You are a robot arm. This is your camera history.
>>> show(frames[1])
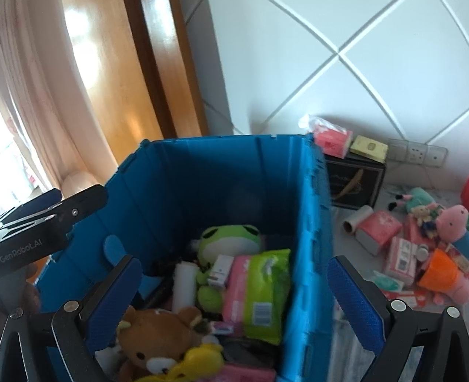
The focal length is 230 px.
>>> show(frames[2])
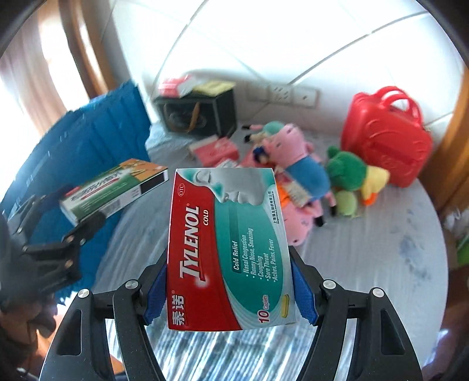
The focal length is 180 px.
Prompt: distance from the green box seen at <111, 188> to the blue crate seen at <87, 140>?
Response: 0.231 m

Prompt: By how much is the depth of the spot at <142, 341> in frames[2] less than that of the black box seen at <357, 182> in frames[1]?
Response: 0.534 m

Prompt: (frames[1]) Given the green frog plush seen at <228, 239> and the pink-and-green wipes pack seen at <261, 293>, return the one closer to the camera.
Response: The pink-and-green wipes pack

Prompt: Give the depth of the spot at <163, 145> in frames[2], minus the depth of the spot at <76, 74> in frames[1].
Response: -0.168 m

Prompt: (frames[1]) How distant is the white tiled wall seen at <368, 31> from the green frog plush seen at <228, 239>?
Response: 0.659 m

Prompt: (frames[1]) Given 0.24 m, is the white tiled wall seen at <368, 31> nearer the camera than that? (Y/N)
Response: N

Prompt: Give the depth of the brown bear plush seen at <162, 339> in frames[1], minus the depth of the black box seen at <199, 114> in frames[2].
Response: -0.272 m

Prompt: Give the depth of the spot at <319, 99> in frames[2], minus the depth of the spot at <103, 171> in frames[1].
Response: -0.727 m

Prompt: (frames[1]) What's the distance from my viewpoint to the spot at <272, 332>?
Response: 0.305 m

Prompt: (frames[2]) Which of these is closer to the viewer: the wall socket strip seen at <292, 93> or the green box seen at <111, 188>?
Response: The green box

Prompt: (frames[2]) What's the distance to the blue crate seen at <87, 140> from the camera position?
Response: 0.285 m

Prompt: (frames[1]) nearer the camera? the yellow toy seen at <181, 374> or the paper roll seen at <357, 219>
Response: The yellow toy

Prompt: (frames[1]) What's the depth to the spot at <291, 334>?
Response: 0.245 m

